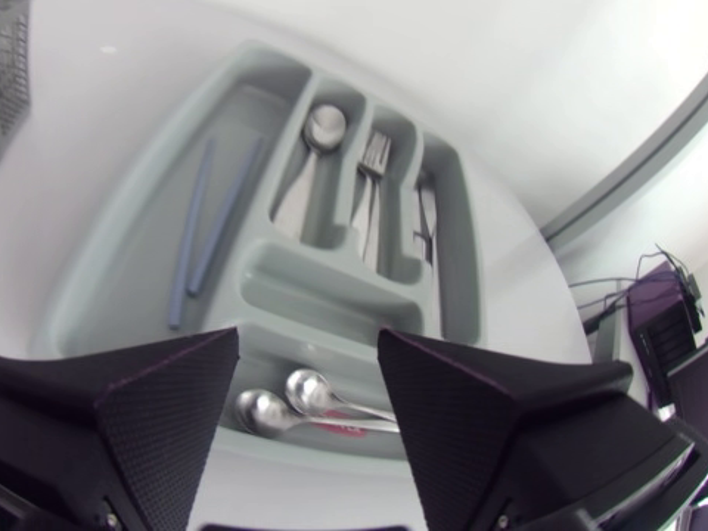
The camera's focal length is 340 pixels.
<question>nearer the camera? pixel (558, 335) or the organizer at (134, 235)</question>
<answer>The organizer at (134, 235).</answer>
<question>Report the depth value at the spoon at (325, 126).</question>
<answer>About 327 mm.</answer>
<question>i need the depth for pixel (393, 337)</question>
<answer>About 108 mm.</answer>
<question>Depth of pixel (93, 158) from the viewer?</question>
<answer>About 194 mm.</answer>
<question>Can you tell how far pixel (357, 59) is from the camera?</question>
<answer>About 540 mm.</answer>
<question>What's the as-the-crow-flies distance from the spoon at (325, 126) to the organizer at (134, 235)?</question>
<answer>About 221 mm.</answer>
